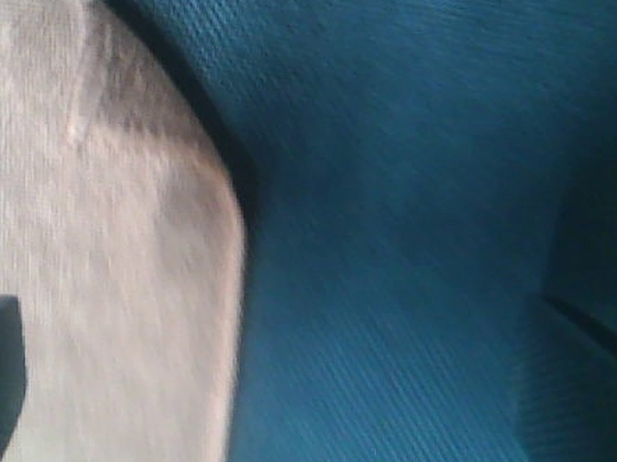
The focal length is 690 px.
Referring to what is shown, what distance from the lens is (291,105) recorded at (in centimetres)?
13.9

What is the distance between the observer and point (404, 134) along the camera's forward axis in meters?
0.137

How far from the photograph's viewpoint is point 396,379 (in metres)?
0.152

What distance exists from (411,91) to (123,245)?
0.070 meters

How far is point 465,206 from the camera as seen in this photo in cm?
13.9

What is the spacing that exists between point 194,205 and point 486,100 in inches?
2.45

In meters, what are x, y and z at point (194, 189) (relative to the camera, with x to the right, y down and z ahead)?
(-0.024, -0.009, 0.145)

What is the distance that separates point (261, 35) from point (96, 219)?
0.054 meters

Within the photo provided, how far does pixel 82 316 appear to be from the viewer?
0.159 m

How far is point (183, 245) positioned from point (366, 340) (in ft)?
0.144

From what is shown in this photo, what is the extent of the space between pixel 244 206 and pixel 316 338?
0.033 m

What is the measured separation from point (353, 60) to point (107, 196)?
6.0cm

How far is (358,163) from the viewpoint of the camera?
0.140 m

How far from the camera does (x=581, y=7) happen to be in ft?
0.407

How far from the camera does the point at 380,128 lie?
13.7 cm

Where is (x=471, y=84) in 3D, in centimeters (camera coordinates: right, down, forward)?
(3.1, -2.8, 13.1)

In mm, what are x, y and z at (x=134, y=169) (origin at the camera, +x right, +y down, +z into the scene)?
(-37, -13, 146)

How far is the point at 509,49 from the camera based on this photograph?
0.421 feet
